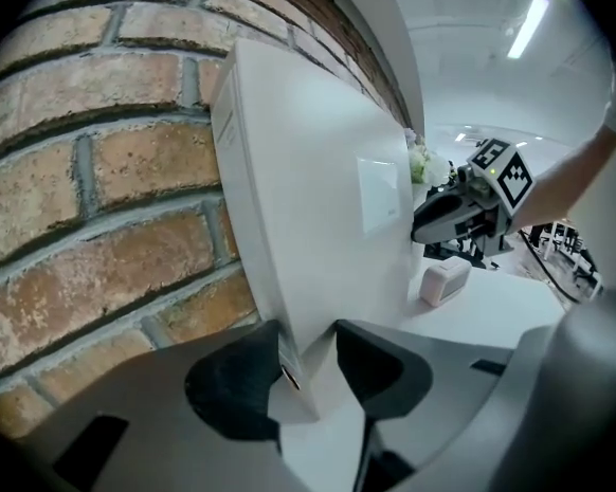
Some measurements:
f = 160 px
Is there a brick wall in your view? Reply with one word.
Yes

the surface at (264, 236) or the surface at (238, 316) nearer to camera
the surface at (264, 236)

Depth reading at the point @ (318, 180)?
88 millimetres

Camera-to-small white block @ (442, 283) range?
256 millimetres

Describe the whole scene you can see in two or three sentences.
A large white box is held upright between dark gripper fingertips, next to a brick wall. On the right, another gripper with a cube of black-and-white markers is held by a person's arm, near some pale flowers and a small light-colored device on a white surface. A bright room with ceiling lights is visible in the background.

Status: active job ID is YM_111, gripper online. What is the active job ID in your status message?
YM_111

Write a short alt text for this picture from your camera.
A gripper's dark fingertips at the edge of a white box beside a brick wall, with a second marker-tagged gripper nearby.

